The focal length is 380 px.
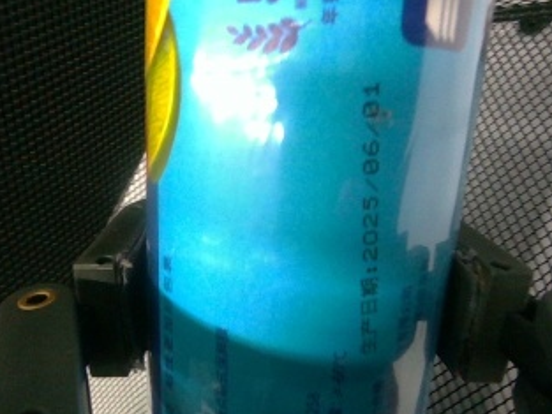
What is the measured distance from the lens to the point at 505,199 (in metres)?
0.16

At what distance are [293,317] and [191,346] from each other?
0.77 inches

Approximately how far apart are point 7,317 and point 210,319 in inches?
1.32

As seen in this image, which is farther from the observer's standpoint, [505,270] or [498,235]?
[498,235]

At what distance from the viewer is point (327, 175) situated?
0.184 feet

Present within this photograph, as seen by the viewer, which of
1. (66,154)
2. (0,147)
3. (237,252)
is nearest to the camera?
(237,252)

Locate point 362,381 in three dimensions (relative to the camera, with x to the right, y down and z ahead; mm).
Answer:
(14, 29, 65)

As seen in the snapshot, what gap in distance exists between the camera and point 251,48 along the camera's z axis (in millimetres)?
53

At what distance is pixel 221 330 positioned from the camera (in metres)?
0.06

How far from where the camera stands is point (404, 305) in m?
0.07

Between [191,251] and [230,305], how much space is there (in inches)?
0.43

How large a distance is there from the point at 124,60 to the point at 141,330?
15.3 centimetres

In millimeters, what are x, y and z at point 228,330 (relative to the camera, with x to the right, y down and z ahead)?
(-8, 20, 63)

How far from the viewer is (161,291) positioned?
69 mm

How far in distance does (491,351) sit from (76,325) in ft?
0.25

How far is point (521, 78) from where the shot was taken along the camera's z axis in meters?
0.17

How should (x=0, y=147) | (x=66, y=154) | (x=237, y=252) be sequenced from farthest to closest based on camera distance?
(x=66, y=154) > (x=0, y=147) > (x=237, y=252)

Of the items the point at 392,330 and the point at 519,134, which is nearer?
the point at 392,330

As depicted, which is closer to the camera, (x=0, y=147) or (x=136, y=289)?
(x=136, y=289)

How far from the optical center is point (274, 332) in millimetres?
61

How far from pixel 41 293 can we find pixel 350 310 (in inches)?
2.15

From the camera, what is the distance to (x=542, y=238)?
15.1 centimetres

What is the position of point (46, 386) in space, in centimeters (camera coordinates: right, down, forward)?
(-3.0, 2.4, 4.8)
